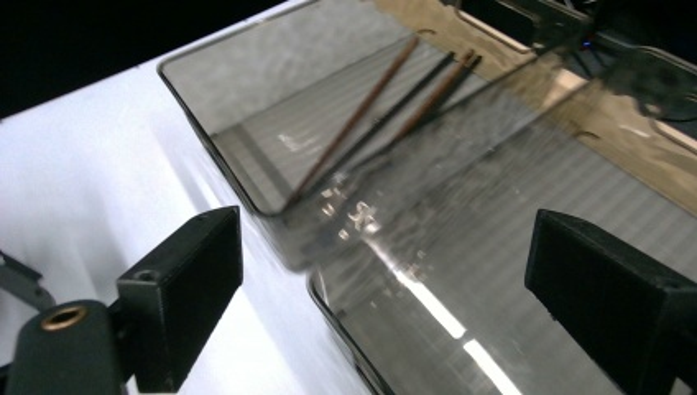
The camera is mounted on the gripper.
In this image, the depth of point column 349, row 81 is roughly 332 mm.
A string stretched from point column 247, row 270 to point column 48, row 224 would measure 163 mm.
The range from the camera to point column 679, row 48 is 1220 mm.
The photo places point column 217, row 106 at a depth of 288 mm.
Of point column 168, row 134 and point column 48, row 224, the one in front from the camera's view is point column 48, row 224.
